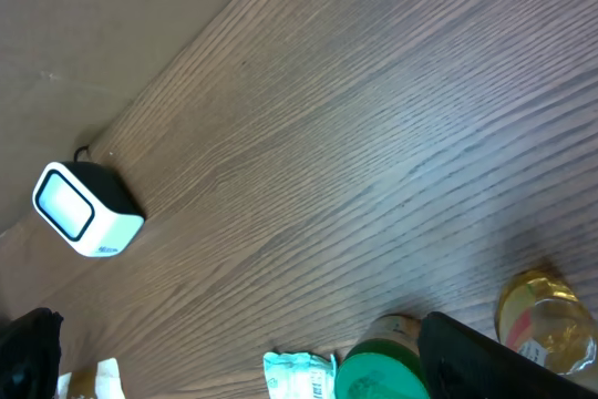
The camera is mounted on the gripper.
Question: what's the side-to-side gap from the fingers to the bottle seen at (545, 325)
a: 16.8 cm to the right b: 16.8 cm to the left
Answer: a: 16.8 cm to the right

Question: Give the depth of the bottle seen at (545, 325) relative to the camera.
a: 43.6 cm b: 4.3 cm c: 20.2 cm d: 9.3 cm
Answer: c: 20.2 cm

